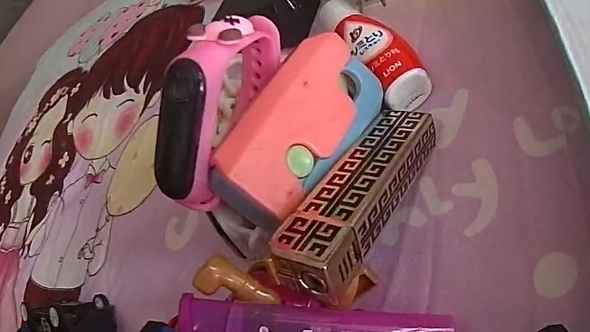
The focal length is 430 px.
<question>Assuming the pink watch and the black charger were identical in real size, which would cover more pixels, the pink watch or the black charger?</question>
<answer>the pink watch</answer>
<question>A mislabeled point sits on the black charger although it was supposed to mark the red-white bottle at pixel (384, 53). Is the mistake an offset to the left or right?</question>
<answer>left</answer>
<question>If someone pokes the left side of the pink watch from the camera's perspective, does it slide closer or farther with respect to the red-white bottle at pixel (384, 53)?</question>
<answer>closer</answer>
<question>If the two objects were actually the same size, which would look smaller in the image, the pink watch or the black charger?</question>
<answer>the black charger</answer>
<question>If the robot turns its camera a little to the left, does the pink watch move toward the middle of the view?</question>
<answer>yes</answer>
